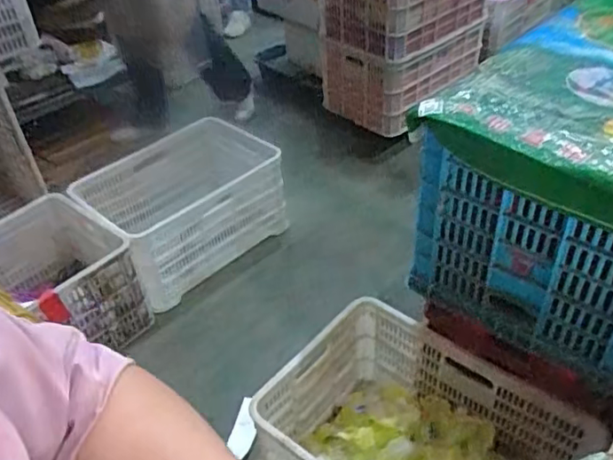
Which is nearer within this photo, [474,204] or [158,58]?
[474,204]

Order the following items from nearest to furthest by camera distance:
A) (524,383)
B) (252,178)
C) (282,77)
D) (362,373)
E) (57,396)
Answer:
(57,396) < (524,383) < (362,373) < (252,178) < (282,77)

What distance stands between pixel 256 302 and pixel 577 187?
1.170 meters

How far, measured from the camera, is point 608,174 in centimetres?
79.0

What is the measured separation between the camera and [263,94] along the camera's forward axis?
8.815 feet

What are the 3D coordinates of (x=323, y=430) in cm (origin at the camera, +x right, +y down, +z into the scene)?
(4.0, 47.8, 139.2)

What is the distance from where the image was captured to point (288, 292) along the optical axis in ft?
6.141

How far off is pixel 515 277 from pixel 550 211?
0.168m

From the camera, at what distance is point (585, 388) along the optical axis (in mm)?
1038

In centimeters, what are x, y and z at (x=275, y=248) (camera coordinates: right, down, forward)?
(-10.3, 6.0, 193.5)

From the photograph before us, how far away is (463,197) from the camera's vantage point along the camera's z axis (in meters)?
1.016

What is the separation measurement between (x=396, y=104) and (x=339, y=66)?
273mm

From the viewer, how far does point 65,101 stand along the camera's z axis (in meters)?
2.309

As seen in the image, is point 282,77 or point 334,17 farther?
point 282,77

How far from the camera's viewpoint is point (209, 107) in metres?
2.675

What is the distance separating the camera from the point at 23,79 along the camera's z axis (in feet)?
7.427

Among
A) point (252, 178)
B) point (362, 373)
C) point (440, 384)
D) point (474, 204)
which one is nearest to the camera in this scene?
point (474, 204)

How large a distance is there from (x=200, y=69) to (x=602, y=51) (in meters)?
1.663

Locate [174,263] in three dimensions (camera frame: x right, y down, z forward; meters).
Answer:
(-0.392, 0.099, 1.740)

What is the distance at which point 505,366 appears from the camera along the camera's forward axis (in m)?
1.165

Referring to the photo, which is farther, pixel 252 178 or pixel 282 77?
pixel 282 77

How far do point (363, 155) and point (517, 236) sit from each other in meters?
1.419

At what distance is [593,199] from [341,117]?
1.653m
